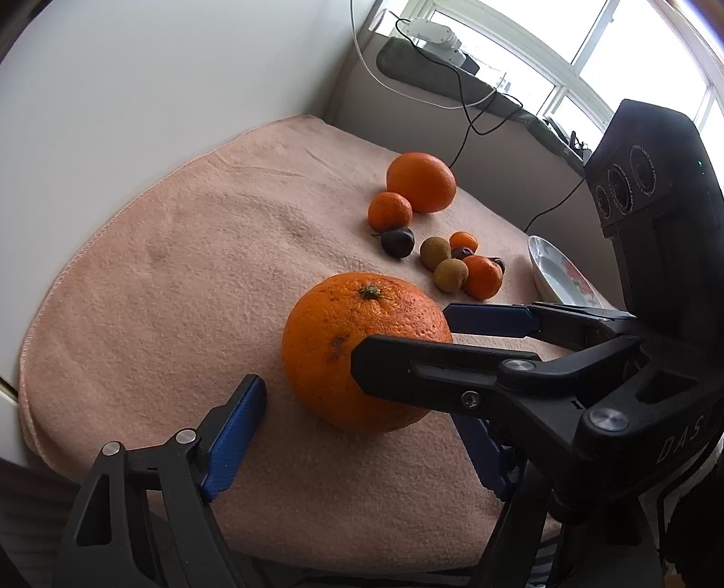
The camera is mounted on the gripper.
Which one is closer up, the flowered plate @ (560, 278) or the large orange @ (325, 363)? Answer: The large orange
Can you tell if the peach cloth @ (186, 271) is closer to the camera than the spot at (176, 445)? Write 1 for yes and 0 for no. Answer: 0
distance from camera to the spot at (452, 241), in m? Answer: Roughly 0.272 meters
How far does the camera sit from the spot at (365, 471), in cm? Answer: Roughly 10.9 centimeters
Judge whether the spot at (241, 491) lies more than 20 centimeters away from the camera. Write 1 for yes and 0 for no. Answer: 0
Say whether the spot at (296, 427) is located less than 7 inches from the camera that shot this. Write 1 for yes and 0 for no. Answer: 1
